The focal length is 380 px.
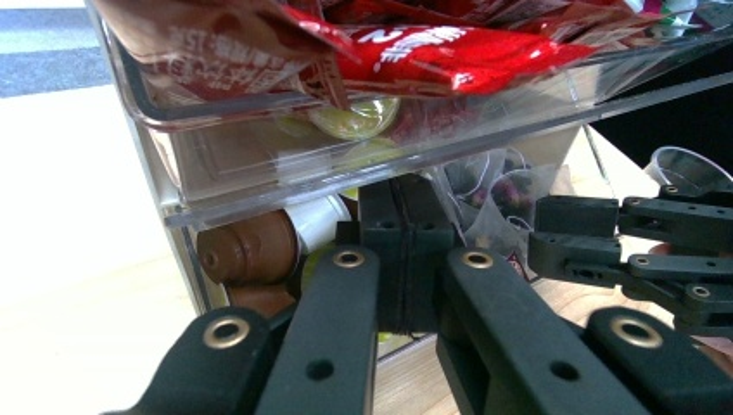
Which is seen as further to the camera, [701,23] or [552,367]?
[701,23]

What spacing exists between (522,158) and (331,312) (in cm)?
25.4

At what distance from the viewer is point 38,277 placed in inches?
9.20

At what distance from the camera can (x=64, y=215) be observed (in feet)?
0.859

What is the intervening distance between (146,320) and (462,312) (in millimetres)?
229

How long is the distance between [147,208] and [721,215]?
347mm

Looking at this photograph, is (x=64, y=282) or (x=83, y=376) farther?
(x=64, y=282)

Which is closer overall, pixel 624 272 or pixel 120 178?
pixel 624 272

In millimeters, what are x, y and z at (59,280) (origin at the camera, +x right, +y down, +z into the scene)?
(-194, 46, 235)

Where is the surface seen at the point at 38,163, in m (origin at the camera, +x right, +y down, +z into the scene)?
(-0.249, -0.034, 0.283)

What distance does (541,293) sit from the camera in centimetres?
30.0

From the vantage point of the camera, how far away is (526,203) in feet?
0.860

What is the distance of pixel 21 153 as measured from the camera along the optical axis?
0.937 feet

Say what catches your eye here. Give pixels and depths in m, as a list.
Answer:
- brown capsule (246, 251): 0.177 m

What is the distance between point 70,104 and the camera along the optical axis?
12.76 inches

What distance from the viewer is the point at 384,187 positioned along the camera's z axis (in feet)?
0.370

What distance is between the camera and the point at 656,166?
0.275 meters
